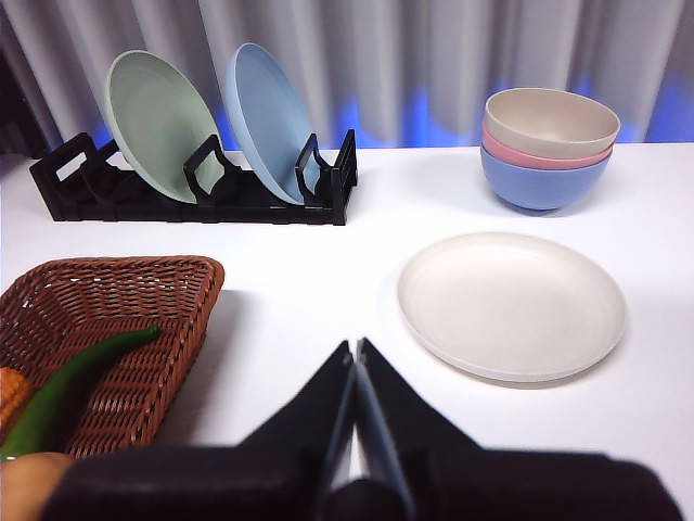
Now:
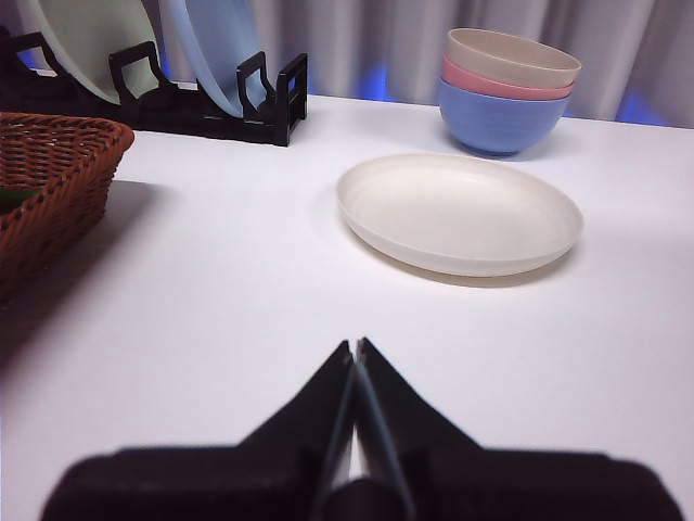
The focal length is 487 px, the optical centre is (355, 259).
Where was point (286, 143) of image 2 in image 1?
[344, 222]
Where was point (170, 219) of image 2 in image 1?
[259, 332]
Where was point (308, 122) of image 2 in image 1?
[360, 188]
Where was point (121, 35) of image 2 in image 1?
[188, 131]
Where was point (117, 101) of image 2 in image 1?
[194, 201]
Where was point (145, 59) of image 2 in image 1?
[211, 152]
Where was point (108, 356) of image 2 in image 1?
hidden
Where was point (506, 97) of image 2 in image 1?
[547, 169]
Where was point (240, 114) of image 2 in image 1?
[300, 202]
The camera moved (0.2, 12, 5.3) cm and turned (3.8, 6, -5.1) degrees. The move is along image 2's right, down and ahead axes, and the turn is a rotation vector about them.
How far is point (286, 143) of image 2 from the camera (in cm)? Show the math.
Same point in image 1: (344, 222)
Lens distortion: small
With the camera's turn undone = (344, 222) rotated by (-3.8, -6, 5.1) degrees = (295, 251)
Shift in y = 251 - 143 = 108 px
Pixels from centre = 251 - 259 = -8 px
Depth = (focal length * move down - pixels from centre * move ahead) / shift = (487 * 12 - (-8) * 5.3) / 108 = (5844 - (-42.4)) / 108 = 5886.4 / 108 = 54.5 cm
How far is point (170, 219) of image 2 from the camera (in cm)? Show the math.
Same point in image 1: (259, 332)
Lens distortion: small
With the camera's turn undone = (259, 332) rotated by (-3.8, -6, 5.1) degrees = (195, 356)
Shift in y = 356 - 219 = 137 px
Pixels from centre = 356 - 259 = 97 px
Depth = (focal length * move down - pixels from centre * move ahead) / shift = (487 * 12 - 97 * 5.3) / 137 = (5844 - 514.1) / 137 = 5329.9 / 137 = 38.9 cm
